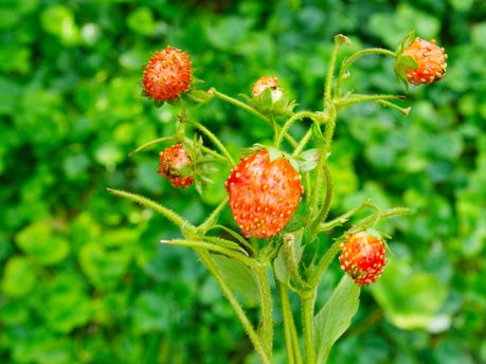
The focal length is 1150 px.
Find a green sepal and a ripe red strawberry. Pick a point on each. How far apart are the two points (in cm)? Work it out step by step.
Green sepal: pixel (403, 59), depth ≈ 22.9 cm
Ripe red strawberry: pixel (263, 194), depth ≈ 21.6 cm
Gap in the image plane ≈ 3.9 cm
Depth gap = 22.9 − 21.6 = 1.3 cm
Total distance = √(gap in the image plane² + depth gap²) = √(3.9² + 1.3²) = 4.1 cm
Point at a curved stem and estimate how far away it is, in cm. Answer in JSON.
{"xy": [212, 249], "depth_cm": 22.6}
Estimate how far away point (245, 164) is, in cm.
21.9
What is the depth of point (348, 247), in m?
0.228
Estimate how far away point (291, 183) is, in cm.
21.9
